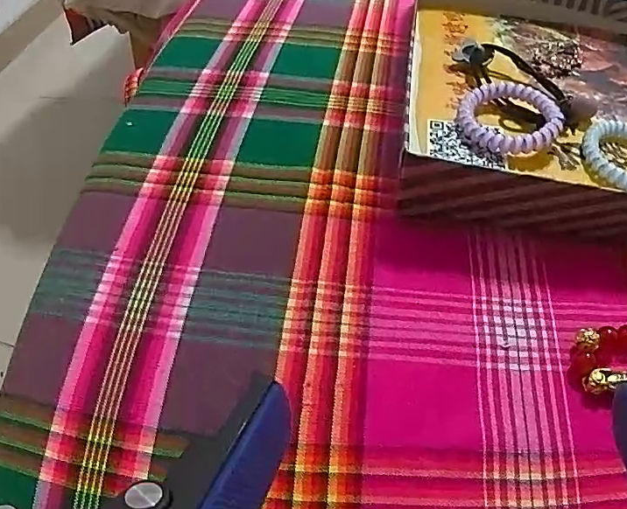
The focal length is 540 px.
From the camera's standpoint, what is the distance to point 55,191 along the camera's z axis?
38.03 inches

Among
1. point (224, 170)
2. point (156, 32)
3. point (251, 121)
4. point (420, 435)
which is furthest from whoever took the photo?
point (156, 32)

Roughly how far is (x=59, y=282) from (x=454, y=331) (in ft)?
0.521

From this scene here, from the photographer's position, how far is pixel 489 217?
21.4cm

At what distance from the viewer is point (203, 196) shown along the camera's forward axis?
9.23 inches

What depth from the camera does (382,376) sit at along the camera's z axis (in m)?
0.180

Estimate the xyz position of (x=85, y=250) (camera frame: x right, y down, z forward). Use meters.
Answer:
(-0.098, -0.001, 0.215)

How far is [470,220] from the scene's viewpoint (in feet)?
0.733

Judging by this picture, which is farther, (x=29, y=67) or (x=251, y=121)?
(x=29, y=67)

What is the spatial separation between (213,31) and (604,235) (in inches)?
10.57

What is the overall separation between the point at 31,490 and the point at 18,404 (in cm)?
3.3

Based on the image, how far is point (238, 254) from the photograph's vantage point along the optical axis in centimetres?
21.4

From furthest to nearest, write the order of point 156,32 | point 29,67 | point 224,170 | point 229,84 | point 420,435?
point 29,67 > point 156,32 > point 229,84 > point 224,170 > point 420,435

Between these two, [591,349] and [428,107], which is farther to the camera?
[428,107]

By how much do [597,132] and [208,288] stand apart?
20.8 centimetres

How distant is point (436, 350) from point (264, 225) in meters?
0.087

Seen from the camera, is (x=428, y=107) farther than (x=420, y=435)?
Yes

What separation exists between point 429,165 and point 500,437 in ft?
0.340

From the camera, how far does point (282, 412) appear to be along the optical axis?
0.118m

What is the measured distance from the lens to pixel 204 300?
20.0cm

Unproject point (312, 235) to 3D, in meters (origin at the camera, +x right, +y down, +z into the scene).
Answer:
(-0.001, -0.008, 0.220)

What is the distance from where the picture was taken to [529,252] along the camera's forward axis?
21.4 centimetres

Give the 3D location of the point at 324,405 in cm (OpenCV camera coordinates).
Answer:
(0.2, 5.0, 17.4)
